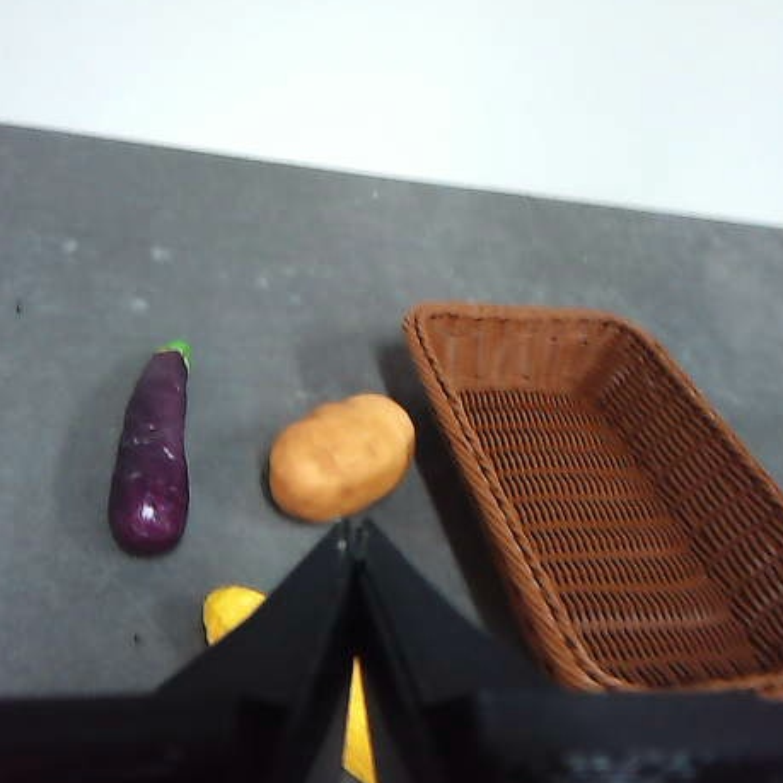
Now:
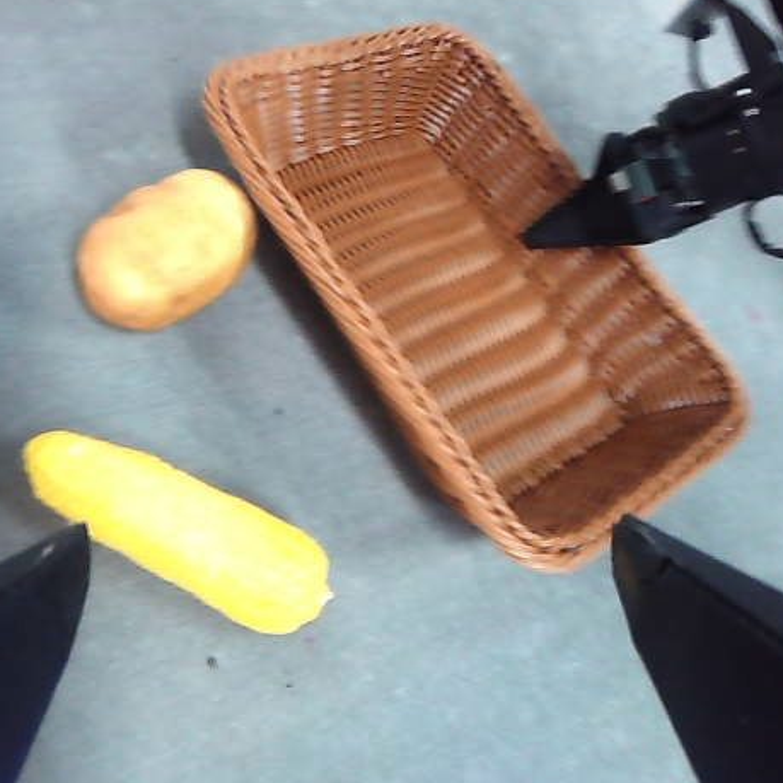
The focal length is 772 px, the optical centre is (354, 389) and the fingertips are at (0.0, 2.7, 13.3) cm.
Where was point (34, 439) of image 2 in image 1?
[215, 592]
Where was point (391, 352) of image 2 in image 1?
[520, 532]
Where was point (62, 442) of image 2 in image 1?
[236, 594]
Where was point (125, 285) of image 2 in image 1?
[304, 474]
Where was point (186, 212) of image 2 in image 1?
[361, 421]
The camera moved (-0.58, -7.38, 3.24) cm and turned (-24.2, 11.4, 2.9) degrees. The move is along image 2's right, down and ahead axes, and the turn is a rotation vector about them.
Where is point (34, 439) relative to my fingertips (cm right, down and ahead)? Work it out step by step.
In image 1: (215, 592)
Lens distortion: small
Corrected for the turn = (215, 592) rotated by (24.2, -11.4, -2.9) degrees = (54, 272)
Parallax in y = 272 - 439 = -167 px
Pixels from centre = 272 - 389 = -117 px
Depth = (focal length × move down - pixels from centre × move ahead) / parallax = (772 × (-7.38) - (-117) × 3.24) / (-167) = (-5697.36 - (-379.08)) / (-167) = -5318.28 / (-167) = 31.8 cm
Right of the camera = (x - centre x) × depth / focal length = (34 - 354) × 31.8 / 772 = -13.2 cm
Down from the camera = (y - centre y) × depth / focal length = (439 - 389) × 31.8 / 772 = 2.1 cm
From the fingertips = (right, down, depth) - fingertips = (-13.2, 2.1, 31.8) - (0.0, 2.7, 13.3) = (-13.2, -0.6, 18.5) cm
Between the fingers? no
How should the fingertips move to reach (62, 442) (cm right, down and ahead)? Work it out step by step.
In image 1: (236, 594)
Lens distortion: small
Corrected for the turn = (236, 594) rotated by (24.2, -11.4, -2.9) degrees = (77, 273)
Parallax in y = 273 - 442 = -169 px
Pixels from centre = 273 - 389 = -116 px
Depth = (focal length × move down - pixels from centre × move ahead) / parallax = (772 × (-7.38) - (-116) × 3.24) / (-169) = (-5697.36 - (-375.84)) / (-169) = -5321.52 / (-169) = 31.5 cm
Right of the camera = (x - centre x) × depth / focal length = (62 - 354) × 31.5 / 772 = -11.9 cm
Down from the camera = (y - centre y) × depth / focal length = (442 - 389) × 31.5 / 772 = 2.2 cm
From the fingertips = (right, down, depth) - fingertips = (-11.9, 2.2, 31.5) - (0.0, 2.7, 13.3) = (-11.9, -0.5, 18.2) cm
Between the fingers? no
